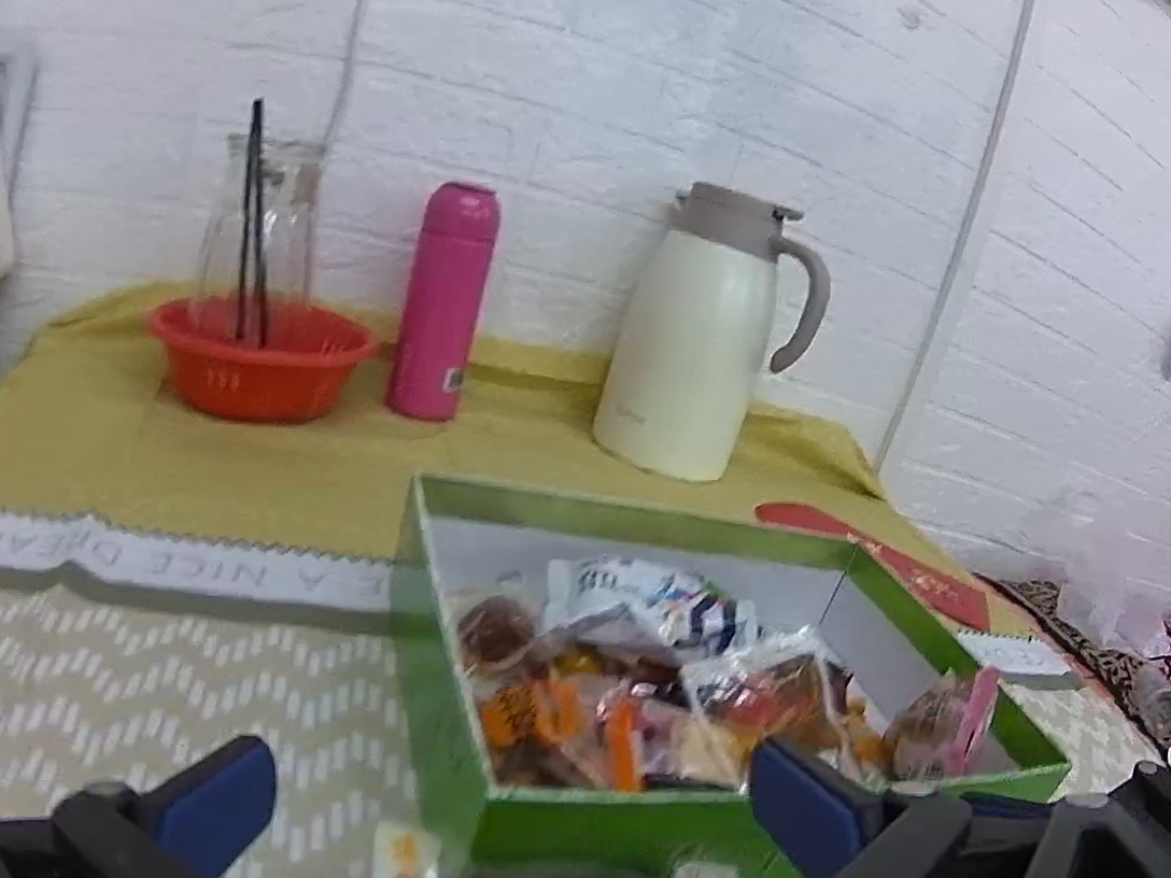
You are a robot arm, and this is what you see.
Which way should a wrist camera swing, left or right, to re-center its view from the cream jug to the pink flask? left
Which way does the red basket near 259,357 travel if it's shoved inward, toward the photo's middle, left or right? right
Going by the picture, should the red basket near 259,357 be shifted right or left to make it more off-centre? left
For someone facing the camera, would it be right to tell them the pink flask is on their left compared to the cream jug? no
